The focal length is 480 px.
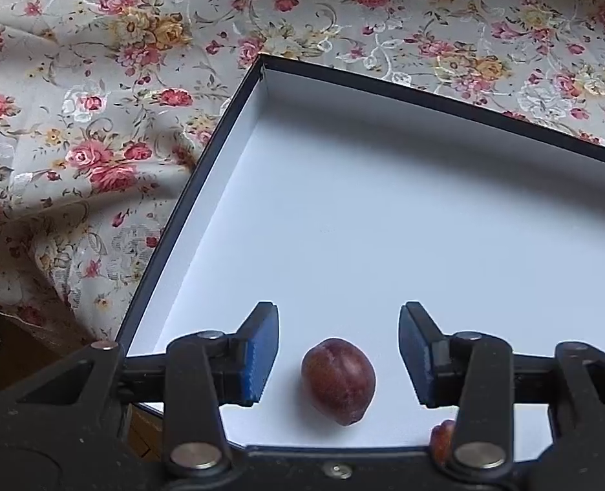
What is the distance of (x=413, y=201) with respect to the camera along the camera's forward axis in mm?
284

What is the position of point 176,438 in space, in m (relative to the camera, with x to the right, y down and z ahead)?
(-0.019, 0.029, 0.068)

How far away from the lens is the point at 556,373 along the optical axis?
0.088 m

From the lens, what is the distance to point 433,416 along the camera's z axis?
236mm

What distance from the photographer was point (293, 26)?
35.0 cm

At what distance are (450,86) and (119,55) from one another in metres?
0.240

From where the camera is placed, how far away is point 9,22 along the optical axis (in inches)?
9.83

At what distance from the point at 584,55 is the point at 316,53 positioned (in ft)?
0.753

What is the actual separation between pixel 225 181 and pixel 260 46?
12.6 cm

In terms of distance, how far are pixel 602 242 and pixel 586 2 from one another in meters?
0.245

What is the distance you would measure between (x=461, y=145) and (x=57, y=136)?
0.867 feet

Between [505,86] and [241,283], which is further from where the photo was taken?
[505,86]

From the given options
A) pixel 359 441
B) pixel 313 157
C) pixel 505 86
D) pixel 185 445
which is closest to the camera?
pixel 185 445

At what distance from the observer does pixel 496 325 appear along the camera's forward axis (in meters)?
0.251

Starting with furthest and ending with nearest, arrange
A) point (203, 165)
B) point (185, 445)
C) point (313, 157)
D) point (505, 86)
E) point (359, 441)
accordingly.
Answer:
1. point (505, 86)
2. point (313, 157)
3. point (203, 165)
4. point (359, 441)
5. point (185, 445)

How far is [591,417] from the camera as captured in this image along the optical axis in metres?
0.065

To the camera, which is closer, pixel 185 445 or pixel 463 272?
pixel 185 445

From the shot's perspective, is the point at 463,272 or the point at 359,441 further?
the point at 463,272

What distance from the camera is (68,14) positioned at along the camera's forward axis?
0.272 meters

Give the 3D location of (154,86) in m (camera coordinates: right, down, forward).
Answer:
(-0.109, -0.113, 0.325)

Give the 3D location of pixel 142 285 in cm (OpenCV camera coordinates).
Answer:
(-8.1, 2.1, 23.4)

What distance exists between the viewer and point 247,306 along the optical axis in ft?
0.875

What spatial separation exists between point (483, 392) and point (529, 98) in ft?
1.011
